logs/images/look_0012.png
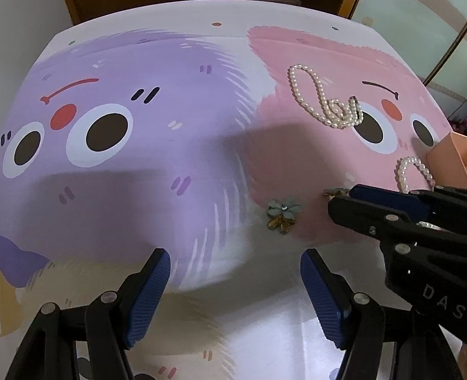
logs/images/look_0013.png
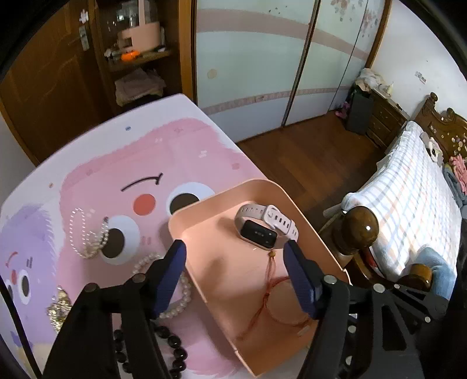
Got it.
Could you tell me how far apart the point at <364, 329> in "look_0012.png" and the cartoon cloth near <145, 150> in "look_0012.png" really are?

169 mm.

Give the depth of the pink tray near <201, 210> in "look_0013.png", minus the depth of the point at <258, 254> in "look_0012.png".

56 mm.

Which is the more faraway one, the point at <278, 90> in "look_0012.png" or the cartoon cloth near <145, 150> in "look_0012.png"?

The point at <278, 90> in "look_0012.png".

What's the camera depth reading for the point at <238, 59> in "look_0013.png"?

689 mm.

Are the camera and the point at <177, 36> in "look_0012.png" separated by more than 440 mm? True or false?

False.

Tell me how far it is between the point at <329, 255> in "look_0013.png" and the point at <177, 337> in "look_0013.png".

180 mm.

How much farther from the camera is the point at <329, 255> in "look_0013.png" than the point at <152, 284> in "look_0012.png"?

68 mm.

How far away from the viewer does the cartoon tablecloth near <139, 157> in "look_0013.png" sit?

268 mm.

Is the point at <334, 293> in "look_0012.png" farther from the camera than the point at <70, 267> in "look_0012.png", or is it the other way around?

The point at <70, 267> in "look_0012.png".

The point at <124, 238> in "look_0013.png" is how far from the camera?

196 mm.

